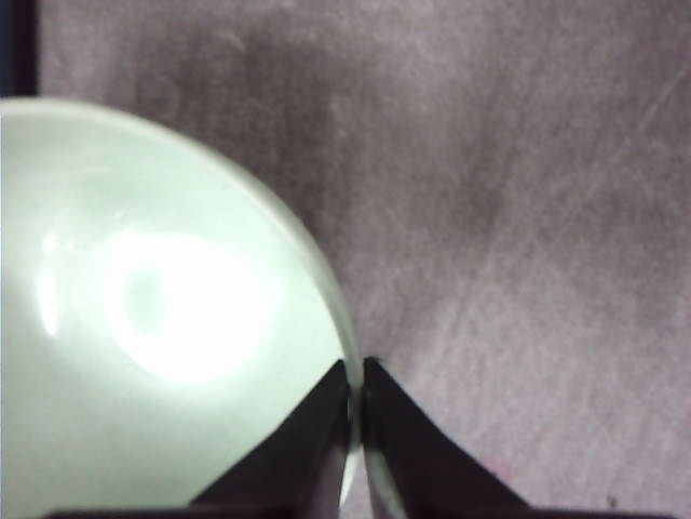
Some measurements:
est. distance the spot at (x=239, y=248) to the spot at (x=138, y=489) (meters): 0.079
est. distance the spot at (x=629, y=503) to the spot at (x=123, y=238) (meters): 0.182
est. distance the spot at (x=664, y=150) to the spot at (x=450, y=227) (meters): 0.064
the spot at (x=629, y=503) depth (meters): 0.157
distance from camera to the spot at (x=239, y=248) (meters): 0.151
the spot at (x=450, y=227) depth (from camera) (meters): 0.155
